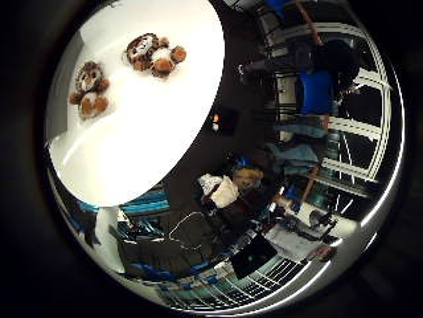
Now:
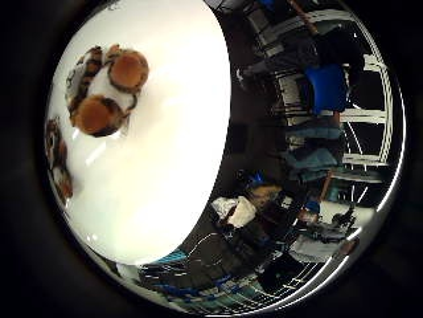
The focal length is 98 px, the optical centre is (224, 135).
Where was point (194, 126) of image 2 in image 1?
[198, 87]
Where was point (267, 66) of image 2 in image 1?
[266, 65]
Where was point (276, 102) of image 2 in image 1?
[272, 100]
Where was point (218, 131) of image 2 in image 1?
[210, 93]
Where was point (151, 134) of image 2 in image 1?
[176, 85]
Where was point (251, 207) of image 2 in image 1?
[234, 188]
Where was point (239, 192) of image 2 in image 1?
[225, 172]
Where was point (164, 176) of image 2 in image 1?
[177, 109]
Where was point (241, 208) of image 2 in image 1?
[224, 186]
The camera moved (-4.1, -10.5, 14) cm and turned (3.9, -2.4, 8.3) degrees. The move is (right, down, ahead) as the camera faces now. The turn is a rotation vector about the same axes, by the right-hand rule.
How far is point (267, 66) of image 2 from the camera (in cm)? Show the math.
Match in image 1: (266, 65)
Lens distortion: too large to triangulate
Depth by eye ≈ 80.2 cm
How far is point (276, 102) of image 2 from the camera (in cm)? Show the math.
Match in image 1: (272, 100)
Lens distortion: too large to triangulate
Depth by eye ≈ 163.1 cm
